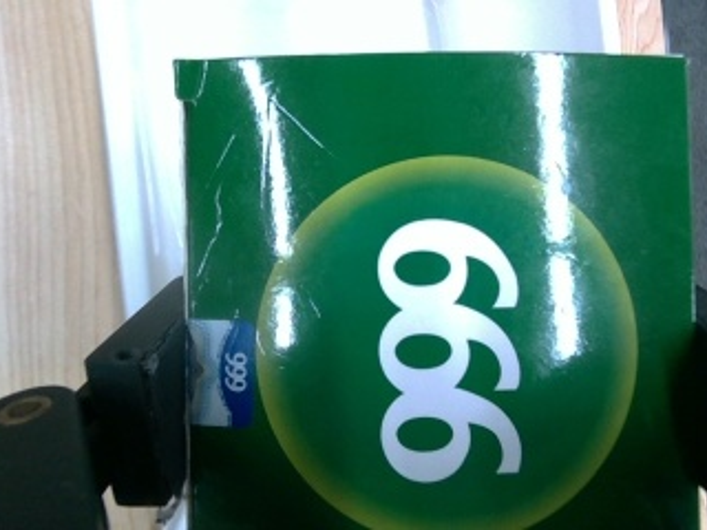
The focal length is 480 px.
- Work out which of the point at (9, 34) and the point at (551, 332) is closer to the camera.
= point at (551, 332)
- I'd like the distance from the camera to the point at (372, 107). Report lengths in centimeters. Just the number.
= 7.0
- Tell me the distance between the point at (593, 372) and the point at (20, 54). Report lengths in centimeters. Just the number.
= 30.0
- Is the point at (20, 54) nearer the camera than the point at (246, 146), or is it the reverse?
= point at (246, 146)
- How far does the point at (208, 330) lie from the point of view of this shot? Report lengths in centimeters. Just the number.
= 7.4
